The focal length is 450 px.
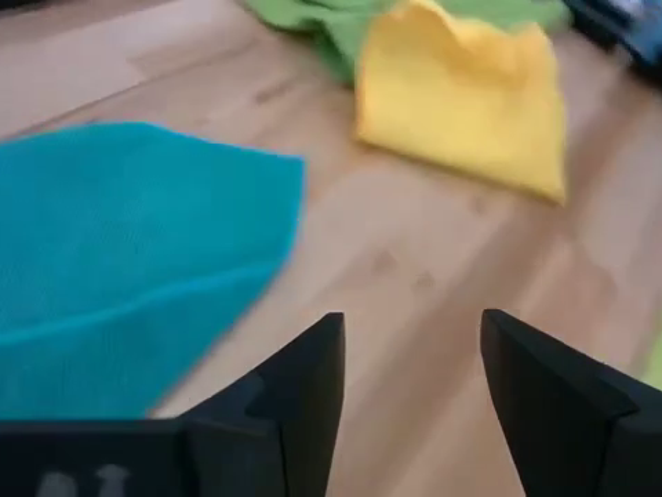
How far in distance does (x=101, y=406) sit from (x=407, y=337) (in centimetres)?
13.9

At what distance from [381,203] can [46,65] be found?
217mm

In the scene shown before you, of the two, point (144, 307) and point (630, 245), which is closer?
point (144, 307)

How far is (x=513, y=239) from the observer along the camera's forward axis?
0.28 metres

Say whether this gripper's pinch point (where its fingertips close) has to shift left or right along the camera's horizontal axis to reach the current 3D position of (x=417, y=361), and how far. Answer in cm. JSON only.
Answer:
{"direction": "right", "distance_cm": 2.4}

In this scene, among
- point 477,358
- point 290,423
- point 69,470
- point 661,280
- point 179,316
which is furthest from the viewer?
point 661,280

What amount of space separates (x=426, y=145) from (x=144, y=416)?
0.23 metres

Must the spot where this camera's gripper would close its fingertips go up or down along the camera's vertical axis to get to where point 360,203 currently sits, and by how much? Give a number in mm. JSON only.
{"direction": "up", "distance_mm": 48}

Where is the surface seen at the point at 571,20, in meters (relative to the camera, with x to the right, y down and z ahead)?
(0.269, -0.255, 0.476)

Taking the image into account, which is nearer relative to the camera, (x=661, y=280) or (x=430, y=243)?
(x=430, y=243)

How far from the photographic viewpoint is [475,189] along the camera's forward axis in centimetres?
30.3

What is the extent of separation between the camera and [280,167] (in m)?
0.27

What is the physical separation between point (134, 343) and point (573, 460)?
0.18m

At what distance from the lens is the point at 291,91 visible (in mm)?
319

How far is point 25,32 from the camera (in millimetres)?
294

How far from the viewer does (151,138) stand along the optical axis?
25.9 cm

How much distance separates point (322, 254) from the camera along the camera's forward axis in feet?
0.81

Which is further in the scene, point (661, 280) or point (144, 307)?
point (661, 280)

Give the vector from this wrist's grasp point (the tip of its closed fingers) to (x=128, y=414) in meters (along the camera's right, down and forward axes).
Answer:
(-0.098, 0.044, 0.071)

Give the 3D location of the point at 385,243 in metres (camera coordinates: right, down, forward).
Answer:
(0.032, -0.003, 0.261)

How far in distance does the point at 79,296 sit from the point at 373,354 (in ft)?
0.45

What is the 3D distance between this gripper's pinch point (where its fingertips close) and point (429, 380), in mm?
123

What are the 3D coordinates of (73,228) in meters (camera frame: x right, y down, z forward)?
(-0.121, -0.009, 0.221)

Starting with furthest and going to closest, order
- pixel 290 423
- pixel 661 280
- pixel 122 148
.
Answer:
pixel 661 280 → pixel 122 148 → pixel 290 423

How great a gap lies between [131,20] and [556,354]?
1.158 ft

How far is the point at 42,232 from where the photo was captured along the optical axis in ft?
0.71

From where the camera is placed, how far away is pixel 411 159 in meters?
0.31
